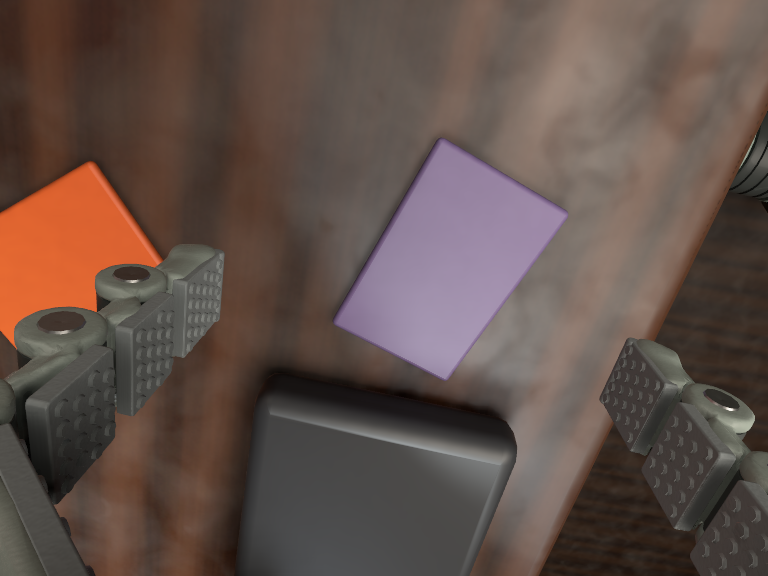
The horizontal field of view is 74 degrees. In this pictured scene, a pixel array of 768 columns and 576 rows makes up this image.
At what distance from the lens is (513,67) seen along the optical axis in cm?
19.7

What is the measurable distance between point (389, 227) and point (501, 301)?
0.062 meters

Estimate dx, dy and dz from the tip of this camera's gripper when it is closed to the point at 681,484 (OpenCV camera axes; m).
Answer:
(0.055, 0.032, -0.038)

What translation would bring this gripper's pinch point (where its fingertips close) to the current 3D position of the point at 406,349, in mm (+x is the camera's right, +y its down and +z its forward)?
(1, 18, 96)

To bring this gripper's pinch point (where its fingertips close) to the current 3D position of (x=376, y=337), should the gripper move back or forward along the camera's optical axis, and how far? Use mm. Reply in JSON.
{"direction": "forward", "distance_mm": 95}

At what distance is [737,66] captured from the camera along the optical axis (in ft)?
0.629

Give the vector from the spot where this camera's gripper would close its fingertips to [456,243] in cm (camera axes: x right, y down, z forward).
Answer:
(2.1, -3.1, 7.3)

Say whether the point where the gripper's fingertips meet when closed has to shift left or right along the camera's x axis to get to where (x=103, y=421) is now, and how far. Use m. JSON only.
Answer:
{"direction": "left", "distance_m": 0.063}

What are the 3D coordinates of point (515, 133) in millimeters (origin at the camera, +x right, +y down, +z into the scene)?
(54, -63, 207)

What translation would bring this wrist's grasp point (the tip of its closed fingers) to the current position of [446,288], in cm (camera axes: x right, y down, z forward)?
(1.8, -1.1, 8.2)

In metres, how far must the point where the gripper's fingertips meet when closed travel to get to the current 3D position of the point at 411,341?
0.096

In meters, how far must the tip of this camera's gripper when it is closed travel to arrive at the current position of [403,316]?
0.089

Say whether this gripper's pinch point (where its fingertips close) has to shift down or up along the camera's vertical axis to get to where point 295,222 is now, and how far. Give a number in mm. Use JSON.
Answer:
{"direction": "up", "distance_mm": 41}

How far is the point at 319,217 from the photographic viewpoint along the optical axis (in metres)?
0.227

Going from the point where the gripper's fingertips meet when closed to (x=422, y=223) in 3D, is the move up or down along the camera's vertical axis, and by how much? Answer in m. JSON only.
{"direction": "up", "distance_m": 0.039}

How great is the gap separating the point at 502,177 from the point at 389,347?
9.5cm

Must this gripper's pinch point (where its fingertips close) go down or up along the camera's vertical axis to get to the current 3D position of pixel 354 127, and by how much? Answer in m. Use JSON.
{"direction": "up", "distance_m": 0.078}

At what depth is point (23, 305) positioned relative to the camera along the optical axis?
250 millimetres

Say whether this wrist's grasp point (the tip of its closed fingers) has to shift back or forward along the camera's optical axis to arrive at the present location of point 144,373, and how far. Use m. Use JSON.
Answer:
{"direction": "back", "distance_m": 0.041}

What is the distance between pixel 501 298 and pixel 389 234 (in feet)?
0.194
